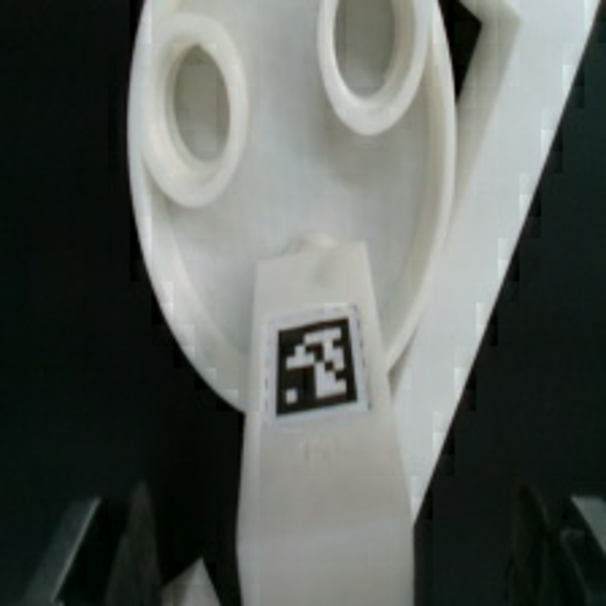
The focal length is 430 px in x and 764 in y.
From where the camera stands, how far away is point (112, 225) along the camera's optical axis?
167mm

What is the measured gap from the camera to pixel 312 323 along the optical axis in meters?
0.120

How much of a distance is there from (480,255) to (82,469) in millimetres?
168

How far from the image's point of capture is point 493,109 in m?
0.134

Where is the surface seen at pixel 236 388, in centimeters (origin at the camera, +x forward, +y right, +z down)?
(14.9, -2.5, 1.8)

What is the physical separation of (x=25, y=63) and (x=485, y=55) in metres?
0.164

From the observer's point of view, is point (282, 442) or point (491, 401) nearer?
point (282, 442)

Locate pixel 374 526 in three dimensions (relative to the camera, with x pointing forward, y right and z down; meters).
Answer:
(0.086, 0.014, 0.026)

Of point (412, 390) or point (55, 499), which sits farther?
point (55, 499)

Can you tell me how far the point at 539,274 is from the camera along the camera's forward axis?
0.173m

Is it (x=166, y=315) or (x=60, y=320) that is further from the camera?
(x=60, y=320)

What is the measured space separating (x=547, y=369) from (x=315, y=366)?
0.397 ft

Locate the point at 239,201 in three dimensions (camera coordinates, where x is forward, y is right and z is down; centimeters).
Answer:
(15.8, -2.5, -2.0)

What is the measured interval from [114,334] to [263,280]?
0.078m

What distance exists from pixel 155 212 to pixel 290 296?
51 mm

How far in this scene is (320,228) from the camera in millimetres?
160

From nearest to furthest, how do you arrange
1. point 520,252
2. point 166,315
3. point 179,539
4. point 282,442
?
point 282,442 < point 166,315 < point 520,252 < point 179,539

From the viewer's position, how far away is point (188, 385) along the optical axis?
180 mm

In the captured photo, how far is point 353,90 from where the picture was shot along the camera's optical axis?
153 millimetres

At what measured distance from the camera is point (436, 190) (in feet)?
0.468

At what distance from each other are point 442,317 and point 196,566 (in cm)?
12.6

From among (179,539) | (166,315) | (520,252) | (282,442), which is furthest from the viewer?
(179,539)

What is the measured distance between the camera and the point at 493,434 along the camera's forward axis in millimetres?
185
